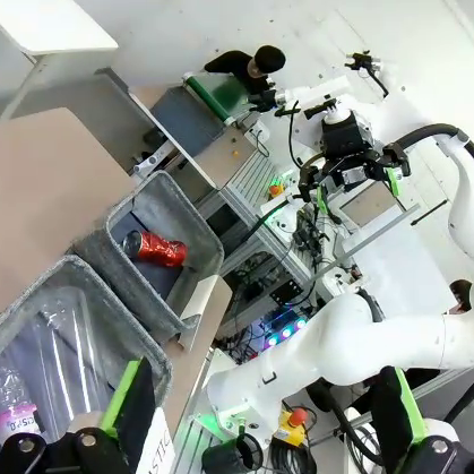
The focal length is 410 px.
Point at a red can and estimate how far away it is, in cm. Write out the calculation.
Location: (153, 248)
Opposite edges: (151, 262), (158, 235)
Apparent size = sqrt((158 - 151)**2 + (262 - 235)**2) = 28 px
Real size ~ 5.5 cm
Distance from the camera = focal length * real size / apparent size = 410 * 5.5 / 28 = 80.5 cm
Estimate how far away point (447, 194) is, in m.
2.74
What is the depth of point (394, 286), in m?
1.89
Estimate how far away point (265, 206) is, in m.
1.91
